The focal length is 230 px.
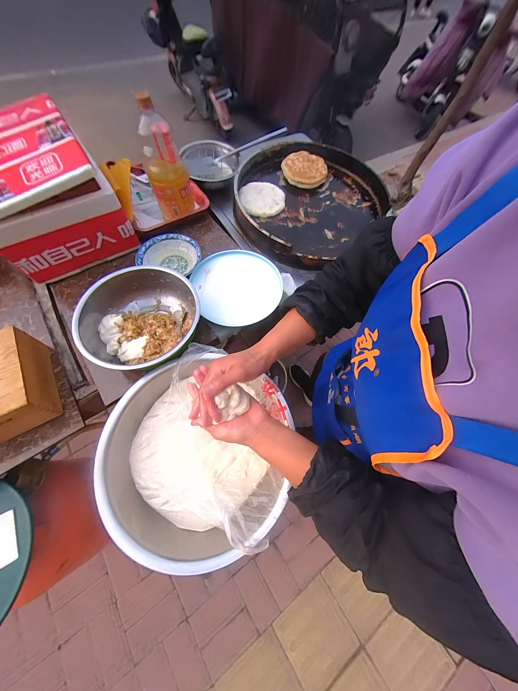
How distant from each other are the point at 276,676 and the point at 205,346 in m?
1.255

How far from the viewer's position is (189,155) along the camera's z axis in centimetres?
86.2

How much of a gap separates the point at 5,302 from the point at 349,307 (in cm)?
87.5

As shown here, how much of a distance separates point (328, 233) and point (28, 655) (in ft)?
6.085

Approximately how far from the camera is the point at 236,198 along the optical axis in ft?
2.431

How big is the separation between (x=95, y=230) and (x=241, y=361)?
0.602 metres

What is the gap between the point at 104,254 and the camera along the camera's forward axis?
2.229 feet

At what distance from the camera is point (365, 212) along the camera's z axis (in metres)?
0.839

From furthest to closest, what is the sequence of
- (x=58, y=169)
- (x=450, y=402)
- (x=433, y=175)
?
(x=58, y=169) → (x=433, y=175) → (x=450, y=402)

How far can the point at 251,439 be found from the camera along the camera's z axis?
34.5cm

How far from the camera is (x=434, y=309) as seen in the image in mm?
213

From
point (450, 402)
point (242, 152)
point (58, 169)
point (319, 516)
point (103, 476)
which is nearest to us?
point (450, 402)

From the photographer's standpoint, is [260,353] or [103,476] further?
[103,476]

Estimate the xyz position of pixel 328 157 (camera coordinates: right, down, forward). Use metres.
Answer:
(0.281, -0.759, 0.900)

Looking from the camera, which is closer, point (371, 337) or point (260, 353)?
point (371, 337)

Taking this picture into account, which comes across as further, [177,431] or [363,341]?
[177,431]

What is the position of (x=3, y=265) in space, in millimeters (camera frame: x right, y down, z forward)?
(-726, -231, 665)

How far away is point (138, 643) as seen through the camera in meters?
0.914

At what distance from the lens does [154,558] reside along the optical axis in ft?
1.275

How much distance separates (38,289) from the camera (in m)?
0.655

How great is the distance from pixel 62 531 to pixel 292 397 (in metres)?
0.985

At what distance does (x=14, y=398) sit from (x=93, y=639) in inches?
44.26

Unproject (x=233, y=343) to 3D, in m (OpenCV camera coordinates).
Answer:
(-0.067, -0.008, 0.637)
